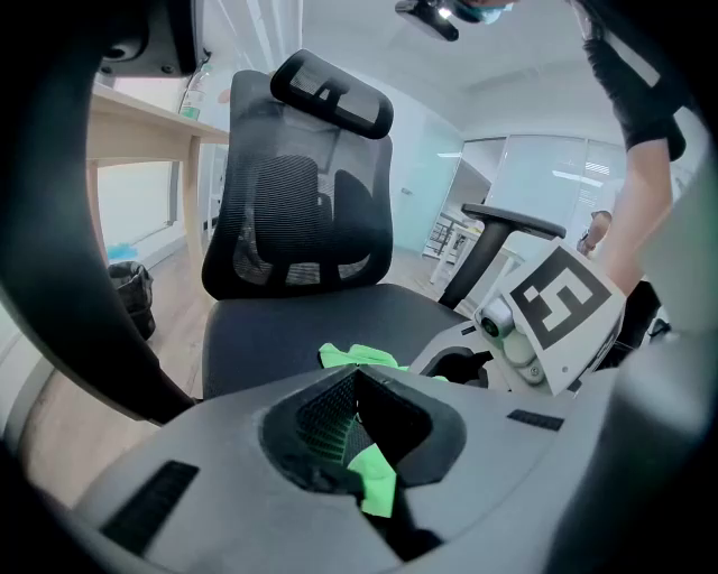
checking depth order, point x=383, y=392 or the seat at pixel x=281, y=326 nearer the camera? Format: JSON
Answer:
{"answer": "point x=383, y=392"}
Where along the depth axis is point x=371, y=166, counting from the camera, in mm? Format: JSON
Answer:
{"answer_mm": 427}
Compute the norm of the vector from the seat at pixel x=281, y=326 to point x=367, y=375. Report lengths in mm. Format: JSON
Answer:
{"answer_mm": 186}
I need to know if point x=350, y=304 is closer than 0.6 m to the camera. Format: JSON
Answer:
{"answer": true}
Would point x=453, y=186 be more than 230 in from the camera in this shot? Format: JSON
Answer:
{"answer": false}
